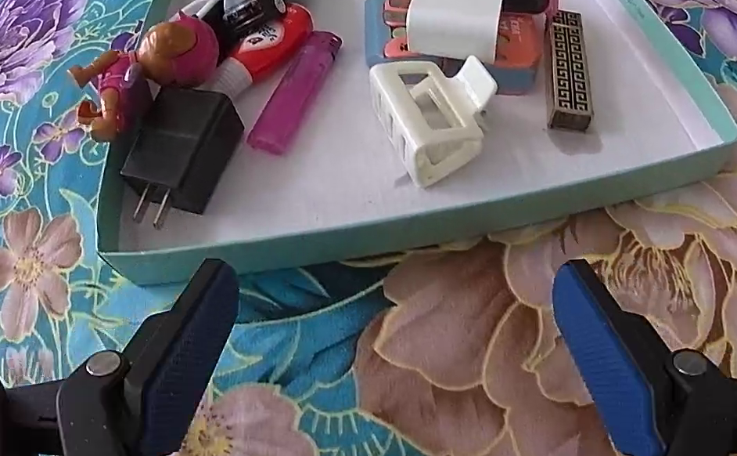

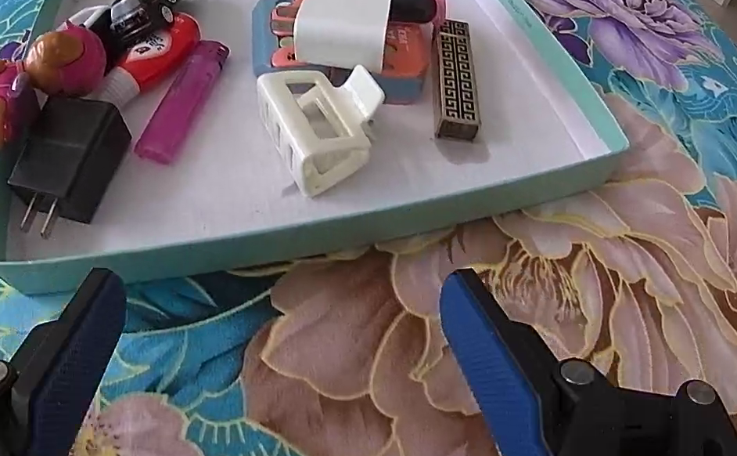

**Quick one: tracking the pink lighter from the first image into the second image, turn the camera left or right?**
Left

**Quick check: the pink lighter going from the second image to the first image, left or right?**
Right

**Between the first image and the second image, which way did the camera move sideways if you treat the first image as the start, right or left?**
Right

